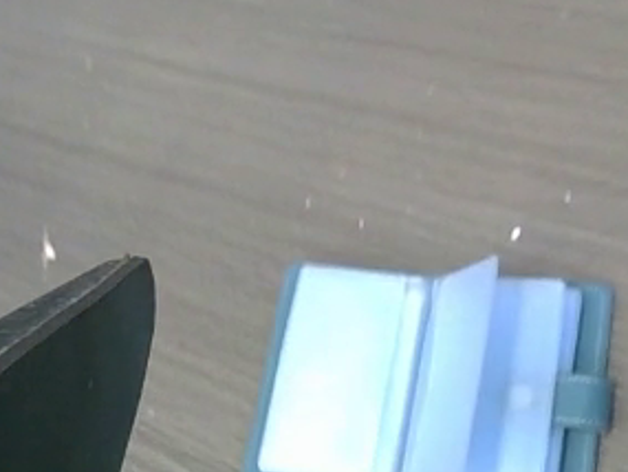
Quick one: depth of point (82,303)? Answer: 5.1 in
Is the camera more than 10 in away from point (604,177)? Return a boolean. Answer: True
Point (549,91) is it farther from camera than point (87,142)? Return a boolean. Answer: False
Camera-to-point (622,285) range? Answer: 15.9 in
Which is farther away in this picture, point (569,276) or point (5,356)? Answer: Point (569,276)
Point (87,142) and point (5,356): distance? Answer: 19.4 in
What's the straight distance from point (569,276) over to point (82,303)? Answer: 12.6 in
